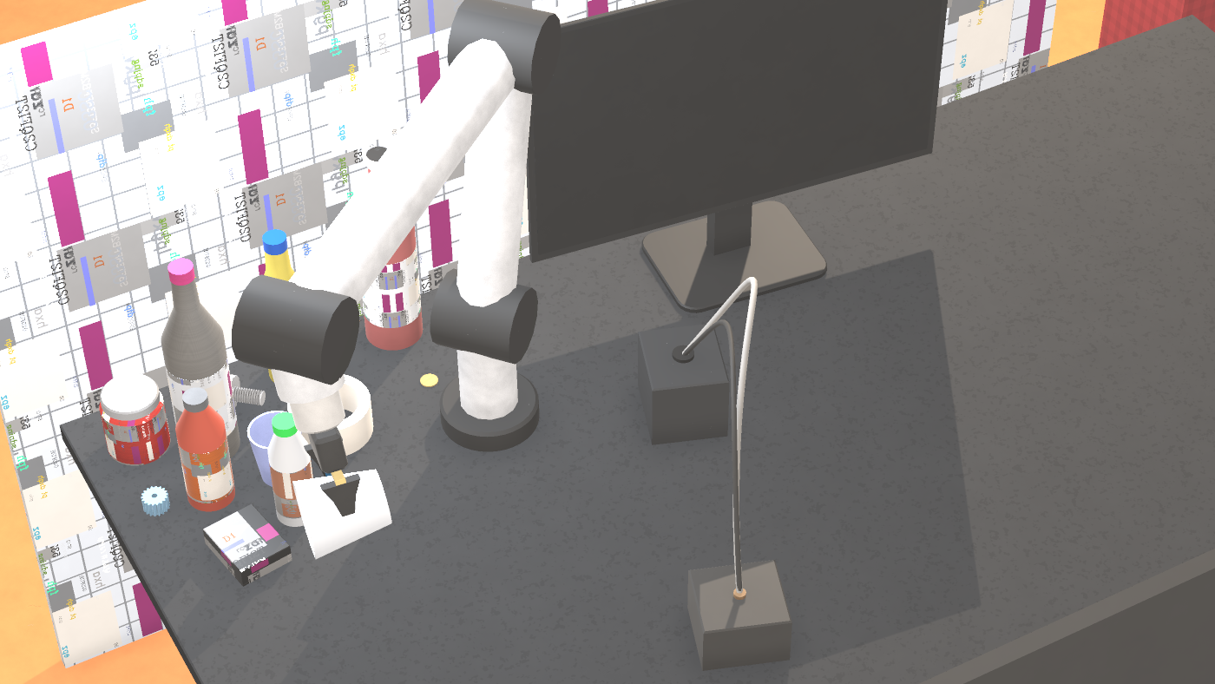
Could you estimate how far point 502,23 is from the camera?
113.00 inches

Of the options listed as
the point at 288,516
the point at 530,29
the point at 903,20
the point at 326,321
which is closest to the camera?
the point at 326,321

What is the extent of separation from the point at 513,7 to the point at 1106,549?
38.11 inches

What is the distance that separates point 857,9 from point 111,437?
109.1cm

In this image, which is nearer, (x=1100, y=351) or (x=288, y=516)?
(x=288, y=516)

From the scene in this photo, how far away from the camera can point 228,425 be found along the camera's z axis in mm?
3118

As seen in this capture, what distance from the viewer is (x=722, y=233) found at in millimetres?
3392

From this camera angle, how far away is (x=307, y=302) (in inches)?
103.37

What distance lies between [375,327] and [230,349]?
0.522 metres

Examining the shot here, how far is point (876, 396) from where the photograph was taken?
10.579 ft

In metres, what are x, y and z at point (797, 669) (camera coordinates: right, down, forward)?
(0.220, 0.380, 2.895)

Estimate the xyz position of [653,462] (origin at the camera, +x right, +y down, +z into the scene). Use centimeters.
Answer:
(5.8, 15.1, 314.1)

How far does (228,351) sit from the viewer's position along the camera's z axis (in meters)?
3.728

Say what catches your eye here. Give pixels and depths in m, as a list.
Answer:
- cup [329,518]: 2.710 m
- coin [429,380]: 3.250 m

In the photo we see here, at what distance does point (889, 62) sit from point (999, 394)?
0.461m

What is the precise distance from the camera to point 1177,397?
3.217 metres

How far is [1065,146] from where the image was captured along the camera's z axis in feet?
11.800

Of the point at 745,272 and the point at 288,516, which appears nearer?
the point at 288,516
